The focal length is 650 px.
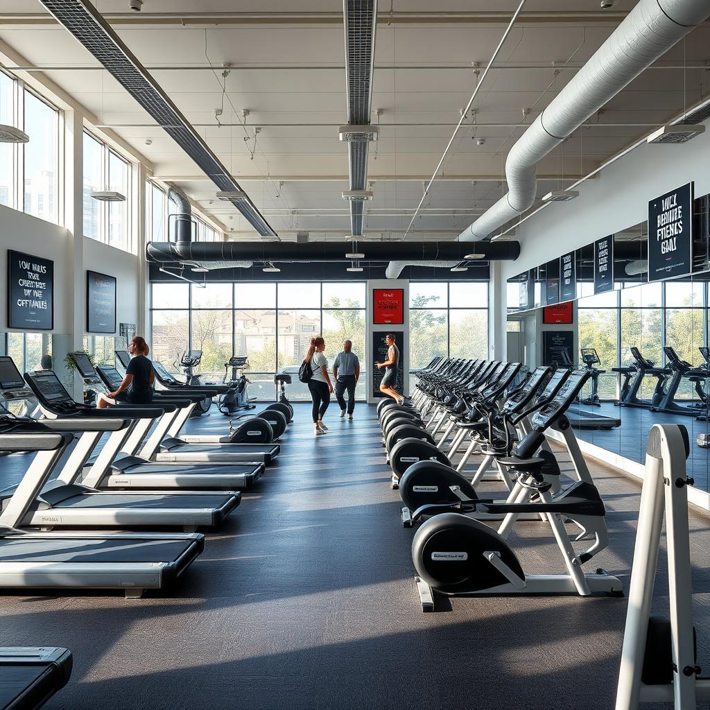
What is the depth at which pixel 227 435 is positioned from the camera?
896 cm

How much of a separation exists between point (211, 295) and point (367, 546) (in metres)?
13.1

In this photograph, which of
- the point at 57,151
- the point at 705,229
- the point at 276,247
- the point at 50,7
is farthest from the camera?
the point at 276,247

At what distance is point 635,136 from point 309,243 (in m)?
5.68

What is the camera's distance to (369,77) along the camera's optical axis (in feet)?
18.1

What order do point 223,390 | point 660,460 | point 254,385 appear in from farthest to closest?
1. point 254,385
2. point 223,390
3. point 660,460

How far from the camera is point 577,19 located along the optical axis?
21.7ft

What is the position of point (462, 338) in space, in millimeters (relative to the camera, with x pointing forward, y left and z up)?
(16766, -2766, 418)

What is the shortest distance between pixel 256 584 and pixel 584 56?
6.82 metres

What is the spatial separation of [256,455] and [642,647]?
17.4 feet

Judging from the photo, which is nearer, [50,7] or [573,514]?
[573,514]

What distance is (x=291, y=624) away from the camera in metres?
3.09

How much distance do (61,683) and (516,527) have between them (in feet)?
11.1

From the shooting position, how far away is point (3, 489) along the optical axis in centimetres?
582

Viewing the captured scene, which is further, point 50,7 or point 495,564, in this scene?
point 50,7

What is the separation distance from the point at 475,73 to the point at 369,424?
5.91m

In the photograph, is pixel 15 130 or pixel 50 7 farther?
pixel 15 130

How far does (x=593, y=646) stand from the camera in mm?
2844

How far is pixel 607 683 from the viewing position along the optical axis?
252cm

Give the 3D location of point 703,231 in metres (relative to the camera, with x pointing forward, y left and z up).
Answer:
(5.74, -3.06, 1.09)

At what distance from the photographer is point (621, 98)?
826 cm

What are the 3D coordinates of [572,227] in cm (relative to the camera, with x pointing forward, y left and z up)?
(1024, -341, 200)

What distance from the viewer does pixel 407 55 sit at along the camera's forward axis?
7508 mm
